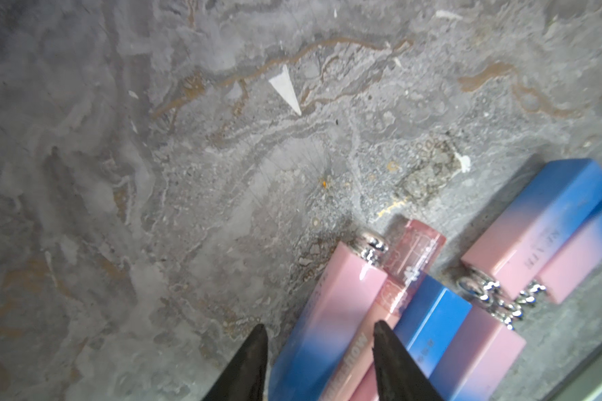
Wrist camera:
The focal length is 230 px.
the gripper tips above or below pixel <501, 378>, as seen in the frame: Above
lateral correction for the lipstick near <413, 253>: 1.6 in to the right
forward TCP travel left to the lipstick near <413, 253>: 0.7 in
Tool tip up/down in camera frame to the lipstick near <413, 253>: Up
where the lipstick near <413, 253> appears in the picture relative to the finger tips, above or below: Above
